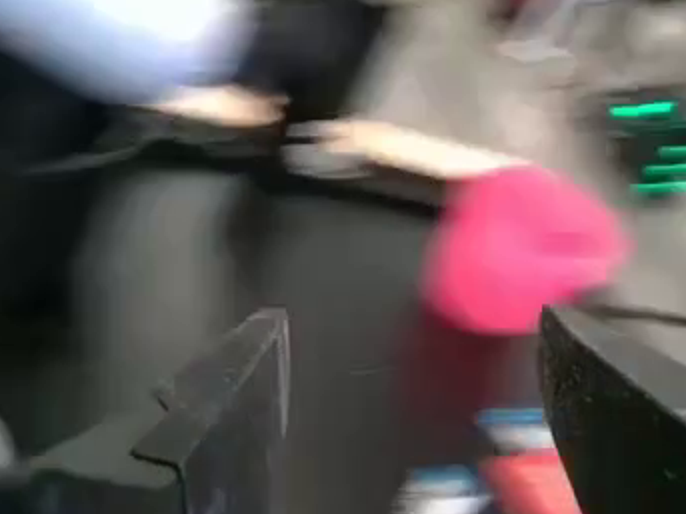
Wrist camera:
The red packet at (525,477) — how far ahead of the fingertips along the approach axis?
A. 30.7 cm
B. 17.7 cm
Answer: A
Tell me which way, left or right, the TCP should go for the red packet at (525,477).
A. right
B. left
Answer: A
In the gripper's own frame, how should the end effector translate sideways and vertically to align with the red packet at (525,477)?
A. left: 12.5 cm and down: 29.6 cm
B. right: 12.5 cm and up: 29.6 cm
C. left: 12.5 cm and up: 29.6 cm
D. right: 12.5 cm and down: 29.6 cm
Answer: D
